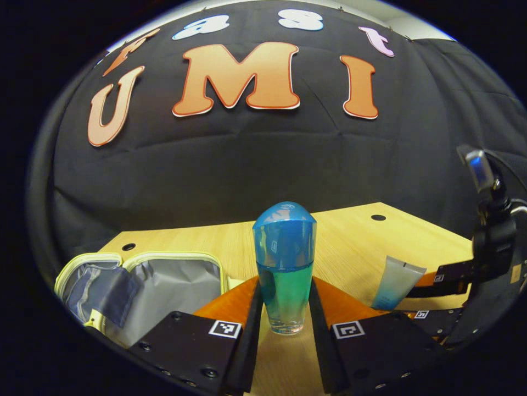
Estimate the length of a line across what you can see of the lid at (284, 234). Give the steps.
True size ≈ 3.6 cm
Edges: (253, 234), (315, 234)
Size in the image = 315 − 253 = 62 px
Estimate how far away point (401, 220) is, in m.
0.516
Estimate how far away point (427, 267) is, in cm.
27.5
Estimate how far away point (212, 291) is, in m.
0.264
